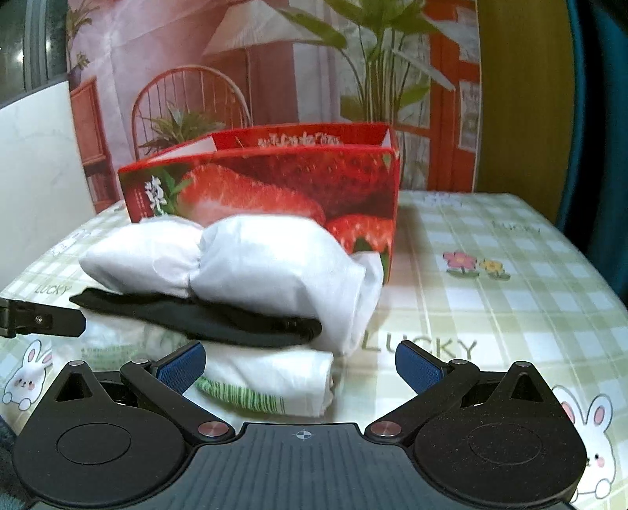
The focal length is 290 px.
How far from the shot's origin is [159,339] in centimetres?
19.1

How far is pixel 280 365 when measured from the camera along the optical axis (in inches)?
6.73

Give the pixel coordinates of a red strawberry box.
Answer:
(274, 184)

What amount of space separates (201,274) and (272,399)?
0.401 ft

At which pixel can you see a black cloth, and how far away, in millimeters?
(219, 317), 210 millimeters

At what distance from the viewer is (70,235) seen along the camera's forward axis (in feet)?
1.704

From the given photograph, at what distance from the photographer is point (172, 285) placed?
0.228 meters

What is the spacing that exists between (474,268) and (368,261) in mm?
155

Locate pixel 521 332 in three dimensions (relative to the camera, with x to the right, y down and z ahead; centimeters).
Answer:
(21.0, 5.6, 22.2)

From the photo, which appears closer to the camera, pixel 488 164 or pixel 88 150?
pixel 488 164

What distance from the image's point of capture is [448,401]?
2.58 inches

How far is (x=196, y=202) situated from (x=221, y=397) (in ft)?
0.705

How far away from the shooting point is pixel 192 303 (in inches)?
8.89

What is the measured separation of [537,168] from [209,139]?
2.568 ft

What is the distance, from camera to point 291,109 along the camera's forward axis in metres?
0.631

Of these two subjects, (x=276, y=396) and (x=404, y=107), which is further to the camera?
(x=404, y=107)

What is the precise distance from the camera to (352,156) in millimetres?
235

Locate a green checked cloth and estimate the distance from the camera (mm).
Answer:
[491,314], 248 mm

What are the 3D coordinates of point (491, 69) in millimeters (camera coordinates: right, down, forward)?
(434, -472, 445)

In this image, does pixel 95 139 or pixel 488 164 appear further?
pixel 95 139
